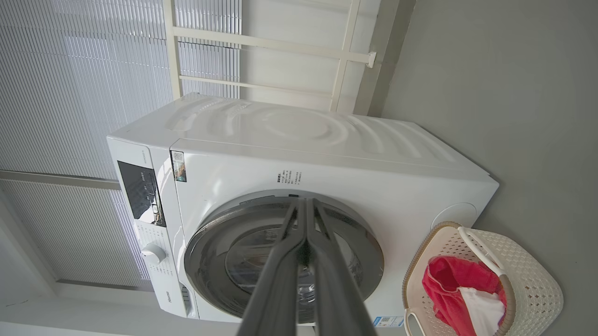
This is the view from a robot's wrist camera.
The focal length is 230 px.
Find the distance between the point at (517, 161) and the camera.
452 millimetres
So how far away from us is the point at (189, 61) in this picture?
1153 millimetres
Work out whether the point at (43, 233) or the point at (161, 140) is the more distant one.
the point at (43, 233)
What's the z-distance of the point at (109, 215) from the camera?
1611 millimetres
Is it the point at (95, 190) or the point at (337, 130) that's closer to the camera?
the point at (337, 130)
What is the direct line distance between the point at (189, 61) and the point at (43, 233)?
1828 millimetres
